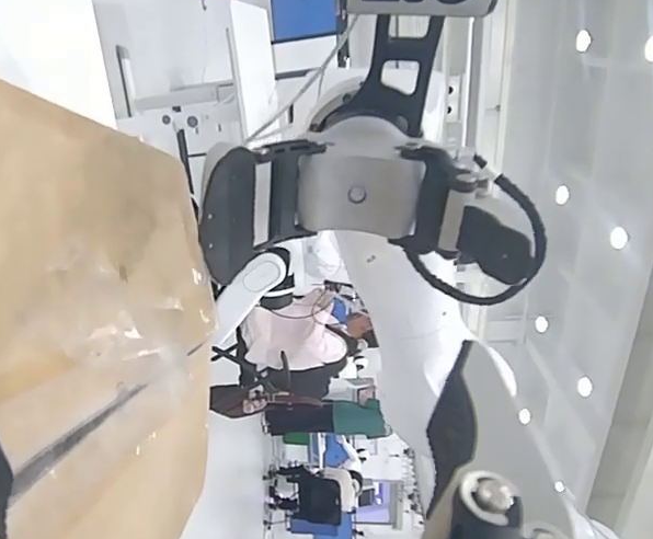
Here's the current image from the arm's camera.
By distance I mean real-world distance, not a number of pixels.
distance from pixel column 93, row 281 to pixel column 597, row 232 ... 26 feet
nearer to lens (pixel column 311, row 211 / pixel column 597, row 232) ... Pixel column 311, row 211
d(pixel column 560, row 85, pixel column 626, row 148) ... 5 feet
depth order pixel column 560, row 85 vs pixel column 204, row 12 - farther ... Pixel column 560, row 85
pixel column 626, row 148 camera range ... 23 feet
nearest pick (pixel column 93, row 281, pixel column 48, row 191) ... Pixel column 48, row 191
